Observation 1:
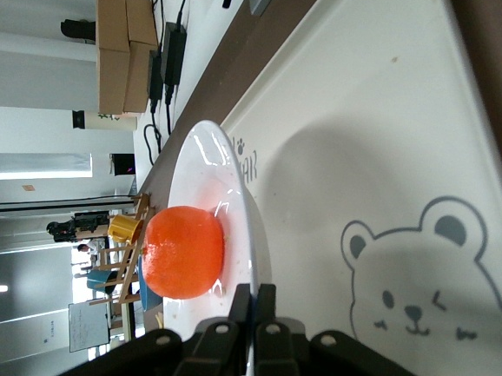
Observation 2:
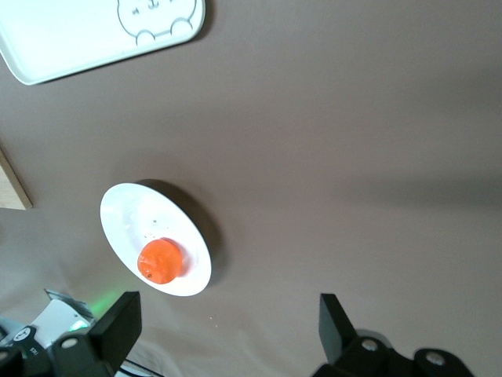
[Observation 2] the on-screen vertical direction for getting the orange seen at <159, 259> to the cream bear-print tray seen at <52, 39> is up
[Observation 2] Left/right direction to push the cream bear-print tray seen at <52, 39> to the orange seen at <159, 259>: right.
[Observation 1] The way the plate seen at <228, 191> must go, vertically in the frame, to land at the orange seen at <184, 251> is down.
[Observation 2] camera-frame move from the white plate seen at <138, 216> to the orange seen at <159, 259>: 0.050 m to the right, 0.066 m down and 0.041 m back
